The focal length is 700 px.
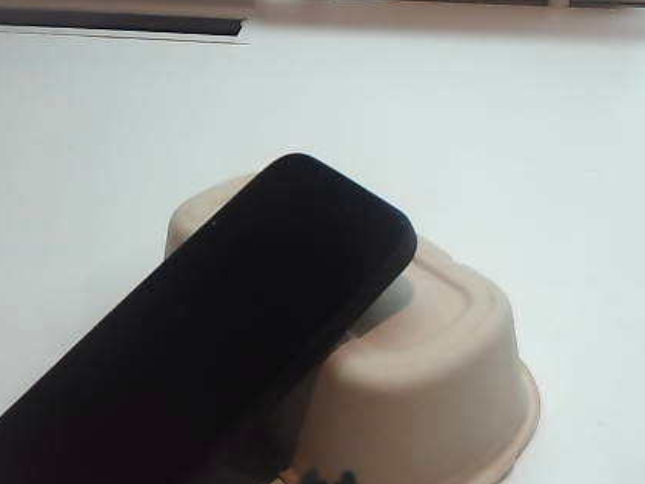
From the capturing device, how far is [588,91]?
55.0 centimetres

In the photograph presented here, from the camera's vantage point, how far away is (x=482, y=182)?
17.02 inches

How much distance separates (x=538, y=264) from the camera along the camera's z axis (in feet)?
1.186

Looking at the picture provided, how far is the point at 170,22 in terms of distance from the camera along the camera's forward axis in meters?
0.681

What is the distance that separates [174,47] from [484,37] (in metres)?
0.285

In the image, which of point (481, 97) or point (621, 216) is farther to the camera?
point (481, 97)

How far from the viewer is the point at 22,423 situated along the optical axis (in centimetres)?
25.6

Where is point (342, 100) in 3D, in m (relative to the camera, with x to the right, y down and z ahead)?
(0.015, -0.107, 0.532)

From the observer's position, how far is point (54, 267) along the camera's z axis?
36.3cm

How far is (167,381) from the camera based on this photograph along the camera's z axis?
243 millimetres

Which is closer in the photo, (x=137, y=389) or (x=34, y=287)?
(x=137, y=389)

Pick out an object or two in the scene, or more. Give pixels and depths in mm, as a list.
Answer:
- dish (434, 401): 232 mm
- phone (197, 370): 242 mm

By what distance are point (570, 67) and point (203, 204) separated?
41.3cm

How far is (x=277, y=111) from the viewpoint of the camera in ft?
1.690

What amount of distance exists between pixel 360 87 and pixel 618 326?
1.002 ft

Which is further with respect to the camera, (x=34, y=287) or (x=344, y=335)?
(x=34, y=287)

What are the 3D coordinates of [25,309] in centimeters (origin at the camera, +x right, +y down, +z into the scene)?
(-13.4, 3.0, 33.7)

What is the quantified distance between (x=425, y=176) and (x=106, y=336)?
0.780 feet
